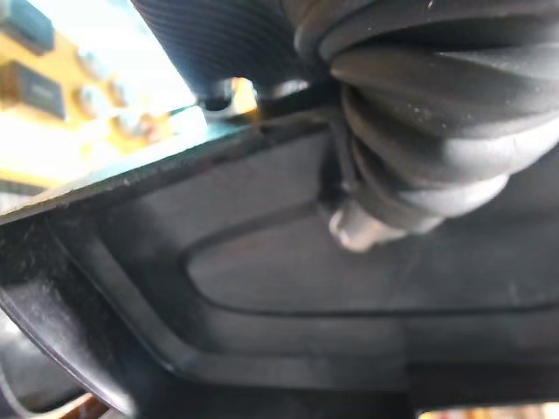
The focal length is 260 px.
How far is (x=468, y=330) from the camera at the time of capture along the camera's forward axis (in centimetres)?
9.4

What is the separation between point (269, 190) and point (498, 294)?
3.23 inches

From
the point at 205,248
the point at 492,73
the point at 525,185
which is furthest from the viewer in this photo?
the point at 205,248

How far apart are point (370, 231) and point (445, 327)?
0.063 meters

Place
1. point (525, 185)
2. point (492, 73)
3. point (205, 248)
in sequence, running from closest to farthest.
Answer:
point (492, 73) → point (525, 185) → point (205, 248)

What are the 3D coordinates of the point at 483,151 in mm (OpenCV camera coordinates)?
(26, -9, 34)

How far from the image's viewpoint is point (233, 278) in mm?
106

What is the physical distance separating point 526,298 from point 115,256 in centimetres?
15.3

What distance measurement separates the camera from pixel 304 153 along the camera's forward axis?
0.072 metres

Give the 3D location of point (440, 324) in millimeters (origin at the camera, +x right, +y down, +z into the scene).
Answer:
(56, 38, 96)

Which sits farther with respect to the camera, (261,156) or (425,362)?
(425,362)

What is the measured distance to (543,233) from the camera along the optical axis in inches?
2.98

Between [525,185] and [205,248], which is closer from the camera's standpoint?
[525,185]

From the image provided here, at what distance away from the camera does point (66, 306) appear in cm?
10.9

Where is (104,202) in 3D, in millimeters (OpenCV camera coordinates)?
(-67, -6, 97)

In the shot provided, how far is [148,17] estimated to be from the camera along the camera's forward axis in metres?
0.046

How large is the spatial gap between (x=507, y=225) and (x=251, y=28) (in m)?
0.084

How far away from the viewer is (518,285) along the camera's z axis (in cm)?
8.4

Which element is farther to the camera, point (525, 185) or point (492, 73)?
point (525, 185)

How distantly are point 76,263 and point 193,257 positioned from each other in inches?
2.14

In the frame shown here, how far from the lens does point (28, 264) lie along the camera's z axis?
3.88 inches

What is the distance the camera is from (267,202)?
84 millimetres

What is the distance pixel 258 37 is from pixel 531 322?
117 millimetres
